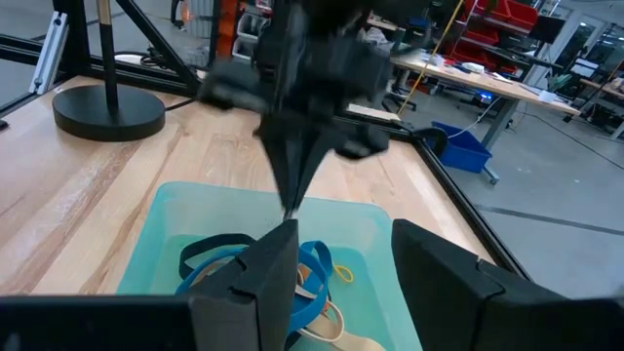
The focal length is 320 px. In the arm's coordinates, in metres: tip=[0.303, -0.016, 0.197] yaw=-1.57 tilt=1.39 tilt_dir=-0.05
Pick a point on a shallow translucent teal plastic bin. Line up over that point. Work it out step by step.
Shallow translucent teal plastic bin: at (198, 211)
Going straight down, the gripper lands: below the image
Offset right in the image: about -0.101 m
Offset up in the image: about 0.192 m
Image right, in the arm's axes = (cos(yaw), sin(yaw)) = (cos(-1.57), sin(-1.57)) = (0.001, -1.000)
Image up, in the arm's axes = (-sin(yaw), cos(yaw)) = (1.000, 0.001)
Move = offset right * image right + offset up * image up = -0.101 * (0.001, -1.000) + 0.192 * (1.000, 0.001) = (0.192, 0.101) m
Target = tip + move = (0.303, -0.016) + (0.192, 0.101) = (0.495, 0.085) m
Distance to move = sqrt(0.192^2 + 0.101^2) = 0.217 m
Lined up before moving (within 0.02 m)? 0.217 >= 0.02, so no
